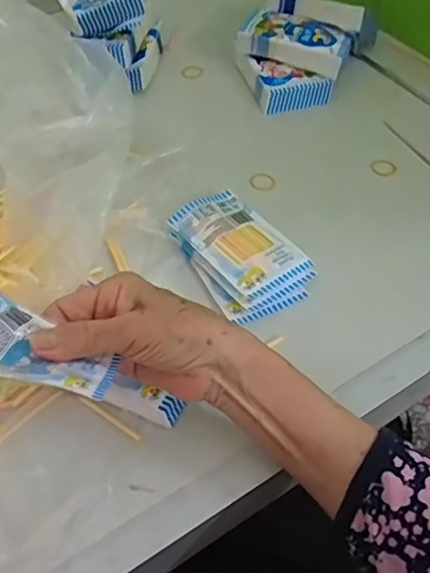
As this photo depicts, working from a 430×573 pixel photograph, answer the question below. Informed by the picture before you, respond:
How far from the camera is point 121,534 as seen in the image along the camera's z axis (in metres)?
0.355

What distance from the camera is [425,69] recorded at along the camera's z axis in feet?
2.091

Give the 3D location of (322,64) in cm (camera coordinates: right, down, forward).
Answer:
(10.3, -21.2, 59.0)

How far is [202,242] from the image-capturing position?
47.0 cm

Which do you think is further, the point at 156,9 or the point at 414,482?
the point at 156,9

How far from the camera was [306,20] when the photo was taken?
0.616 m

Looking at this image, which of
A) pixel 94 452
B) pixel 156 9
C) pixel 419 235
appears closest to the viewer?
pixel 94 452

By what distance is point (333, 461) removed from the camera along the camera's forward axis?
13.46 inches

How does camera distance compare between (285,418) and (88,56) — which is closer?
(285,418)

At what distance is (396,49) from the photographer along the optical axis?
657 millimetres

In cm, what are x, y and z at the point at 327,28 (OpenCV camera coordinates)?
(11.3, -25.9, 61.9)

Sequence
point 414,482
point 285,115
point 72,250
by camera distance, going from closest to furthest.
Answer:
point 414,482, point 72,250, point 285,115

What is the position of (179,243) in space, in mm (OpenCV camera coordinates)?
(-28, -34, 479)

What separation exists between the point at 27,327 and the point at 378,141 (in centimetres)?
37.2

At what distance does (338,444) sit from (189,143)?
0.328 m

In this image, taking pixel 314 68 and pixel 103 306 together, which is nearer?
pixel 103 306

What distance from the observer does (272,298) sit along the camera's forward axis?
44.9 cm

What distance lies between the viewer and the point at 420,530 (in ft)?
1.060

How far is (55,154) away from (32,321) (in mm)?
172

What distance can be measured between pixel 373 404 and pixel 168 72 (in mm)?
409

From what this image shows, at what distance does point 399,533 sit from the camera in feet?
1.069

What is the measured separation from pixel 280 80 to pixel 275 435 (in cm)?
36.7
